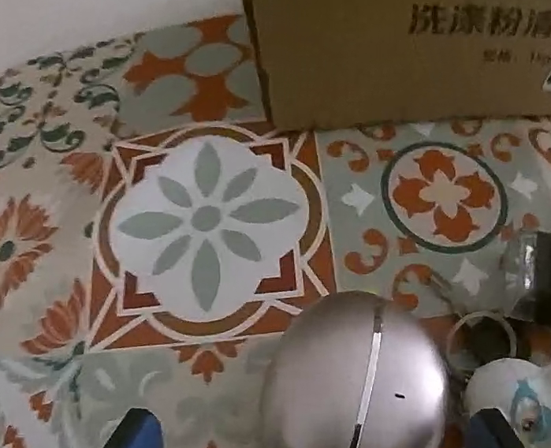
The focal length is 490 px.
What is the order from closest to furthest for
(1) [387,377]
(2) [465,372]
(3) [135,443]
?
(3) [135,443], (1) [387,377], (2) [465,372]

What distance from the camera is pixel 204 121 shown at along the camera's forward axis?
21.8cm

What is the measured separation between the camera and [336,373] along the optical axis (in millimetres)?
121

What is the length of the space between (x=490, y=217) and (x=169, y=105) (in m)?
0.155

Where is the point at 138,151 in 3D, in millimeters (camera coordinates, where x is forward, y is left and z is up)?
(213, 62, 34)

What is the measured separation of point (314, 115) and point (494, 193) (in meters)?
0.080

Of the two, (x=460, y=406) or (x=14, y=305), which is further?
(x=14, y=305)

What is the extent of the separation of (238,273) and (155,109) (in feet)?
0.337

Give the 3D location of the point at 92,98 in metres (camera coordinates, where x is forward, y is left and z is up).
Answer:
(0.241, 0.098, 0.069)

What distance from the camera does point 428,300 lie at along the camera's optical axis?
0.160m

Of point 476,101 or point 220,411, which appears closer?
point 220,411

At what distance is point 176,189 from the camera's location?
0.198m

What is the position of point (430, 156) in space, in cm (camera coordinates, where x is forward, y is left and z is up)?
(19.5, -6.4, 2.9)

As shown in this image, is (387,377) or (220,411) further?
(220,411)

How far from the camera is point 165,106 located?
228 mm

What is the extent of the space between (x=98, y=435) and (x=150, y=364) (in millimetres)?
32

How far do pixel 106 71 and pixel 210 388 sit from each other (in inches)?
7.46

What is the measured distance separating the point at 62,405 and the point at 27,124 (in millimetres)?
159

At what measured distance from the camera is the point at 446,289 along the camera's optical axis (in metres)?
0.161

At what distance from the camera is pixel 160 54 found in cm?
25.5

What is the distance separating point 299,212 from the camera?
0.608 feet

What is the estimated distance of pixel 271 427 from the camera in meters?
0.120

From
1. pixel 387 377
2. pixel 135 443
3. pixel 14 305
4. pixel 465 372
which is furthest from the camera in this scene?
pixel 14 305
